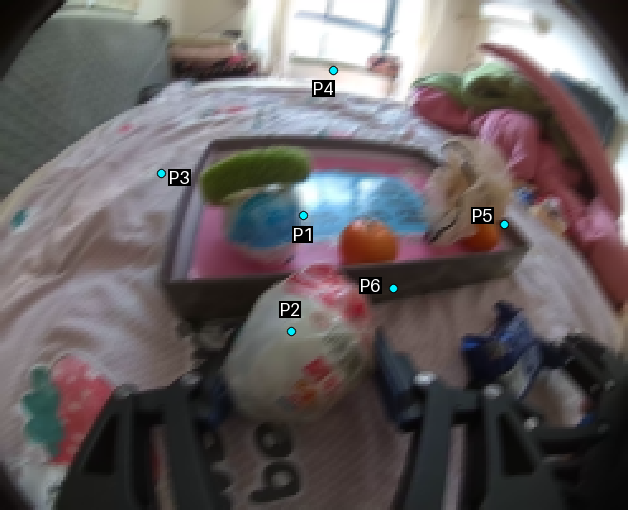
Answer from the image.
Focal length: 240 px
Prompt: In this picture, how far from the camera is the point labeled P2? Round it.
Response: Approximately 3 inches.

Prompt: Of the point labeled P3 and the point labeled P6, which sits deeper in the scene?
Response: The point labeled P3.

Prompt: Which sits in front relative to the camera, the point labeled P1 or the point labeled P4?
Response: The point labeled P1.

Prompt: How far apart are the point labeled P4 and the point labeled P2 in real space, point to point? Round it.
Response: Approximately 119 inches.

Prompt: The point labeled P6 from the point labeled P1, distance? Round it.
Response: Approximately 3 inches.

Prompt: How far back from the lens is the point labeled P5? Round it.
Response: Approximately 8 inches.

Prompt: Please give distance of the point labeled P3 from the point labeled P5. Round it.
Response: Approximately 15 inches.

